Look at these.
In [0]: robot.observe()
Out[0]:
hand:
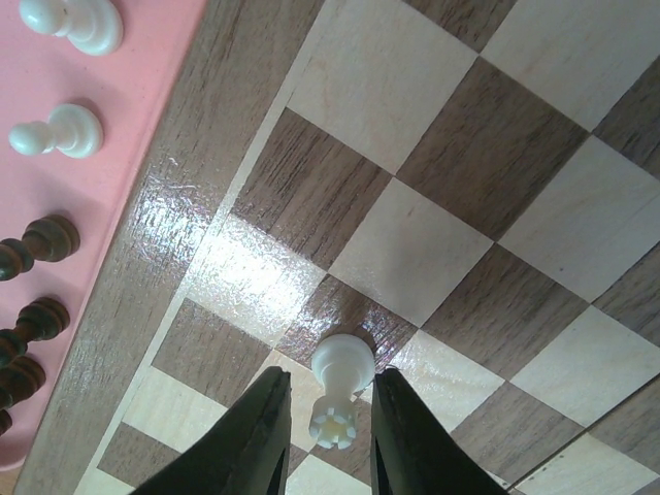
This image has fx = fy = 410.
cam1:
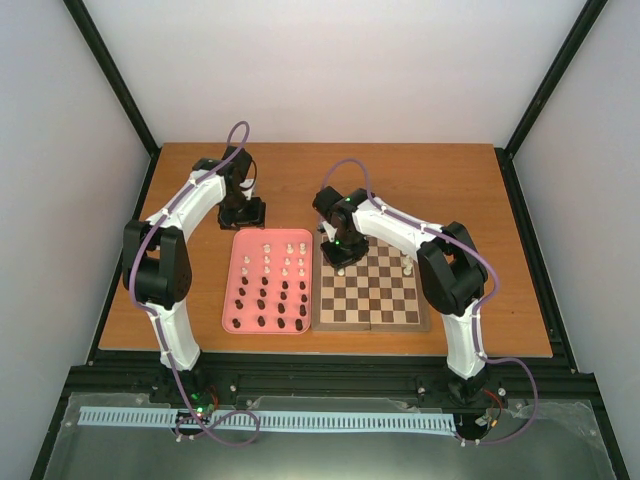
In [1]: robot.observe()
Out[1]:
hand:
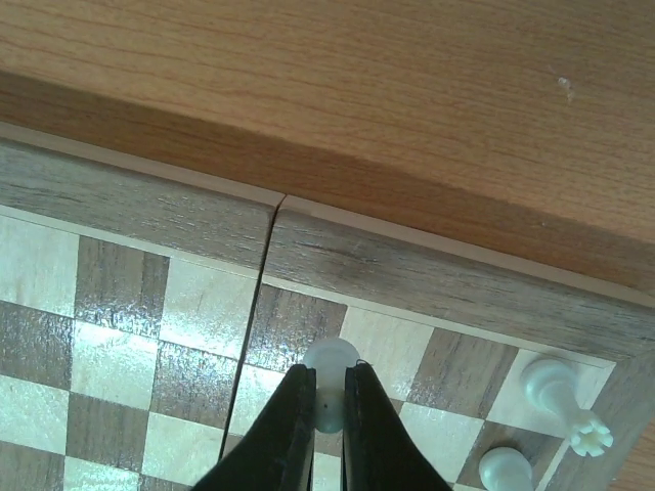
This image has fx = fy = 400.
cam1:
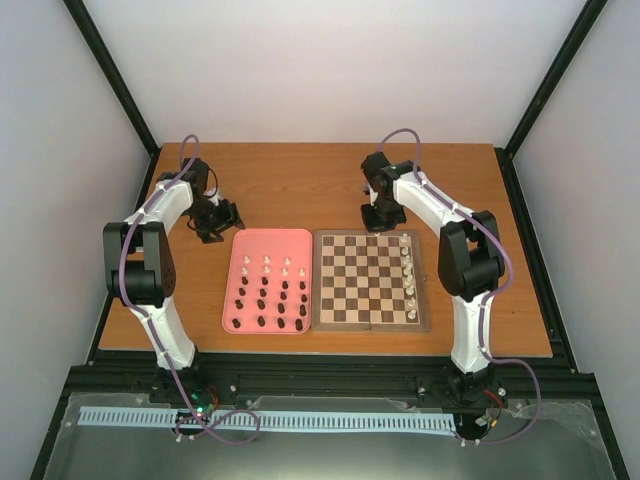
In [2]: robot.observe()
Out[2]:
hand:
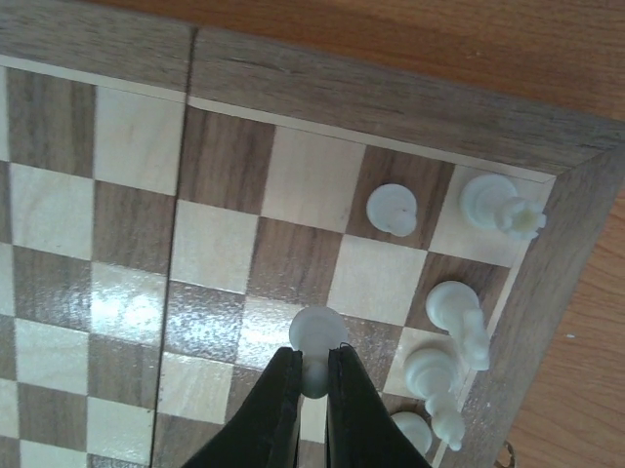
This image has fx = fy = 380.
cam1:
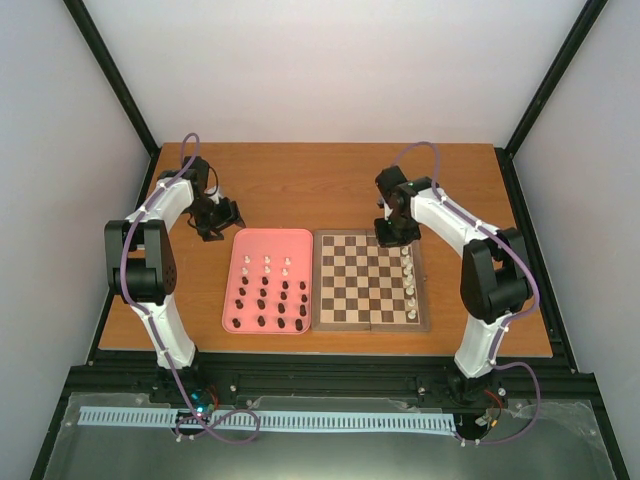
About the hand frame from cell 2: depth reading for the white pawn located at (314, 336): 96 mm.
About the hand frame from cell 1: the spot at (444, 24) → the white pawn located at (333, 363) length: 110 mm.
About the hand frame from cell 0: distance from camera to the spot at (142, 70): 113 mm.
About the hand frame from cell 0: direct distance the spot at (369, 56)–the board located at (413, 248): 45 mm.
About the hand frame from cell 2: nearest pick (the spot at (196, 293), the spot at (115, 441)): The spot at (196, 293).
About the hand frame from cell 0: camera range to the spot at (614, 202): 90 mm.
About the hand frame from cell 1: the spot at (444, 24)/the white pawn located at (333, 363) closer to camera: The white pawn located at (333, 363).
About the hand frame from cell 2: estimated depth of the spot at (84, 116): 124 mm.
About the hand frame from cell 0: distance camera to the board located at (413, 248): 101 mm.
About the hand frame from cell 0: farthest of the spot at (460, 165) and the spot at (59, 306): The spot at (59, 306).
